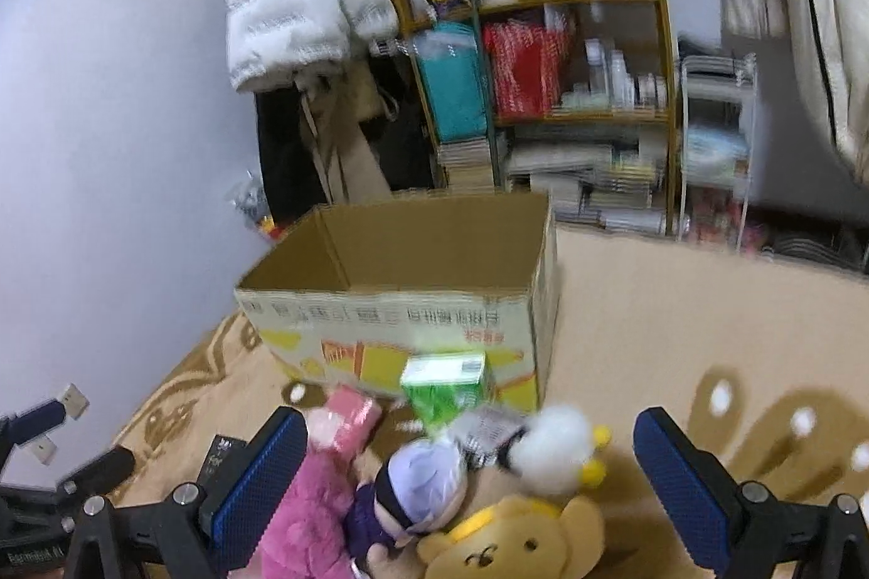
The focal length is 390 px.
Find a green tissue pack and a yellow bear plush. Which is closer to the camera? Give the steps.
Green tissue pack: at (448, 384), depth ≈ 22.5 cm
Yellow bear plush: at (511, 560), depth ≈ 16.3 cm
Comparison: 16.3 < 22.5
Closer to the camera: yellow bear plush
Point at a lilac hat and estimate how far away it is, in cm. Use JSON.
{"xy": [410, 485], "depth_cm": 19.9}
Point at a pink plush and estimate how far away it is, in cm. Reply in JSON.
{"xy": [313, 522], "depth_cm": 19.9}
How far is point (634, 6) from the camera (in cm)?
82.6
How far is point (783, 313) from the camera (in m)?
0.291
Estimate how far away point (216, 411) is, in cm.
33.3
